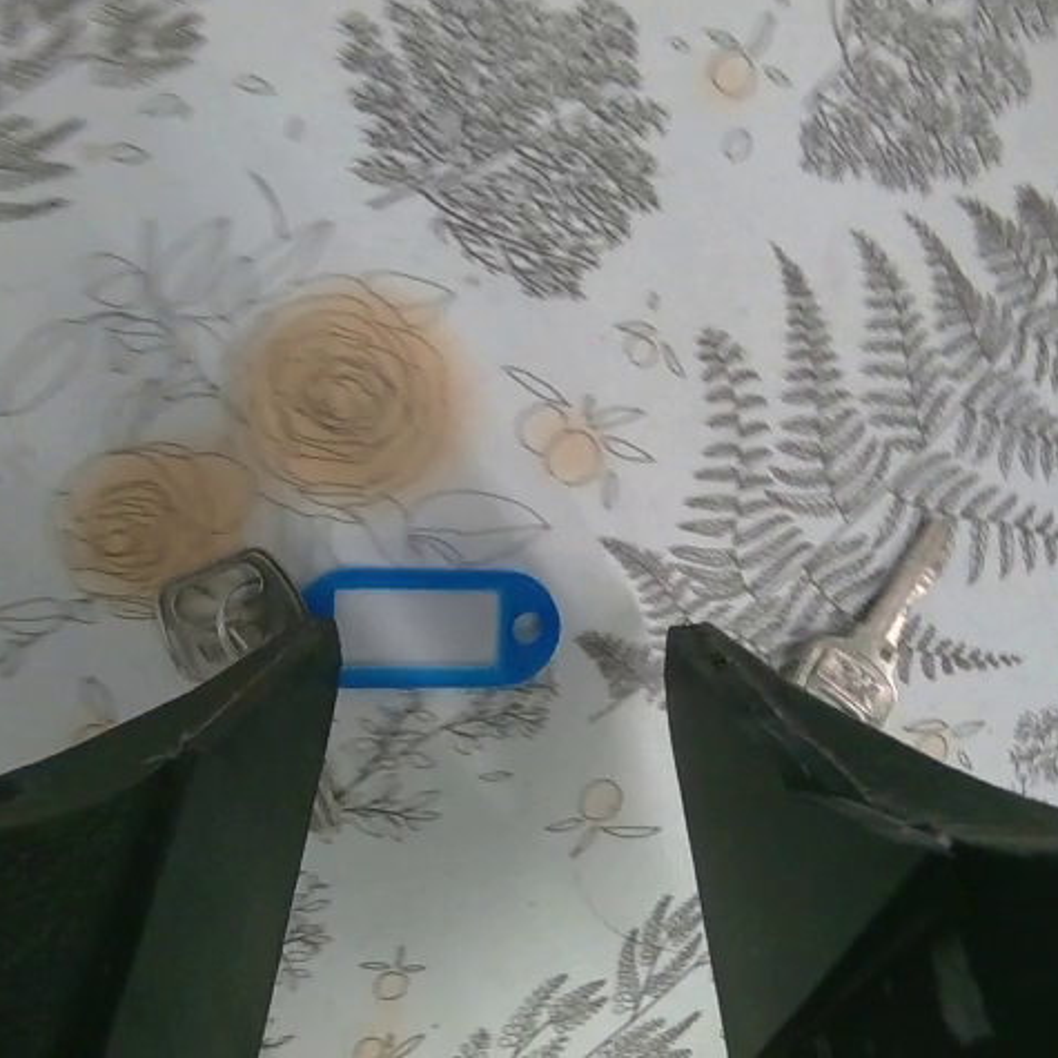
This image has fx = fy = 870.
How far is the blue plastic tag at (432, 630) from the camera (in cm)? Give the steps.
True size ≈ 2.2 cm
Opposite edges: (432, 569), (432, 687)
Size in pixels = 687 − 569 = 118 px
Depth = focal length × true size ÷ size in pixels = 870 × 2.2 ÷ 118 = 16.2 cm
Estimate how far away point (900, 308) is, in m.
0.18
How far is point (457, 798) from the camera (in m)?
0.16
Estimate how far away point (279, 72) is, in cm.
15.0
